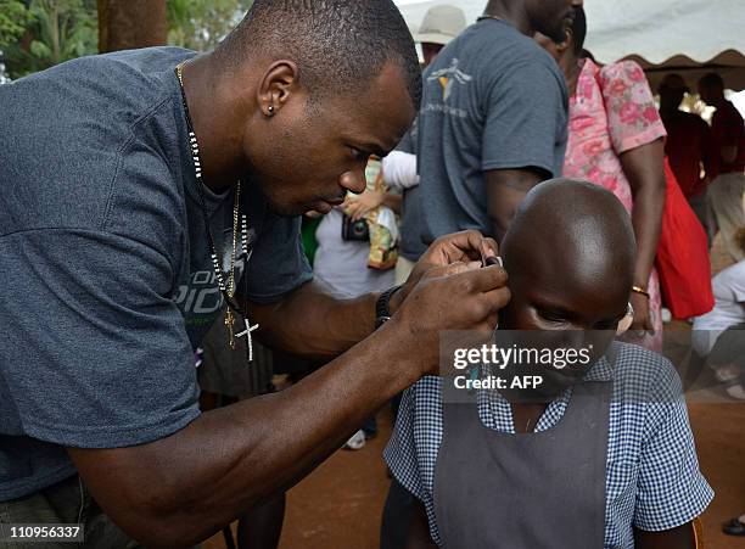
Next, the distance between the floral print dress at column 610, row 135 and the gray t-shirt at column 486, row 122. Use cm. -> about 43.1 cm
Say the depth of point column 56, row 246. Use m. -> about 1.947 m
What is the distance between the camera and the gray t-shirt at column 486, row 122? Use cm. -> about 292.3 cm
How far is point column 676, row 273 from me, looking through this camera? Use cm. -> about 333.2 cm
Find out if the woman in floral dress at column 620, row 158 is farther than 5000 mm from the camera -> no
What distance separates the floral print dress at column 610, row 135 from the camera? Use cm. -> about 315.5 cm
